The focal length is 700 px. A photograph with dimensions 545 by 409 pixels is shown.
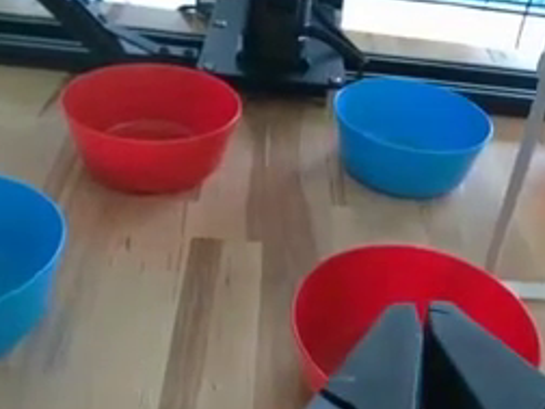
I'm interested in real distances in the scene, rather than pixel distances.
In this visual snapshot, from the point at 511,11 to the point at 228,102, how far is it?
3109mm

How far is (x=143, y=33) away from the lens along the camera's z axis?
67.7 cm

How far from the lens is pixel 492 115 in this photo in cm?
63.8

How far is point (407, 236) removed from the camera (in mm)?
463

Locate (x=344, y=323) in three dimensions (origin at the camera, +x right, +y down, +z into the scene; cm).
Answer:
(4.0, 6.4, 37.6)

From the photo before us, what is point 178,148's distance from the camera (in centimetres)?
45.4

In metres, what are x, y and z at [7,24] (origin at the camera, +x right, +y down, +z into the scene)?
(-0.232, -0.159, 0.656)

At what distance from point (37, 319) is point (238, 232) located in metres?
0.136

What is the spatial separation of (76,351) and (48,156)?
193mm

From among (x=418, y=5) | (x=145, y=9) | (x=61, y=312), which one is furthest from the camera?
(x=418, y=5)

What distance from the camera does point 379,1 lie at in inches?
129.10

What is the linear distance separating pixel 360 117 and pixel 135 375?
282 mm

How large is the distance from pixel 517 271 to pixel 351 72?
0.275 metres

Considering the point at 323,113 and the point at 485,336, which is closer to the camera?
the point at 485,336

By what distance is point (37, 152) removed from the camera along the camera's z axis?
0.515m

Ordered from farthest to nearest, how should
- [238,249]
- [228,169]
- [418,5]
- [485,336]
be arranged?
1. [418,5]
2. [228,169]
3. [238,249]
4. [485,336]

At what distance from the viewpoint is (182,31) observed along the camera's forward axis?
0.711m

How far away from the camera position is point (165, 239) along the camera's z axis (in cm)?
44.5

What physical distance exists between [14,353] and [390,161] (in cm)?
26.1

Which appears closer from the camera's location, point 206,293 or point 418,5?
point 206,293

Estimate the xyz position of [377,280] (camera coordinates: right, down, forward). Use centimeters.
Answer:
(5.8, 4.1, 37.7)

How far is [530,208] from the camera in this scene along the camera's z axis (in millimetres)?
505

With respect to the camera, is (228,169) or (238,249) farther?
(228,169)
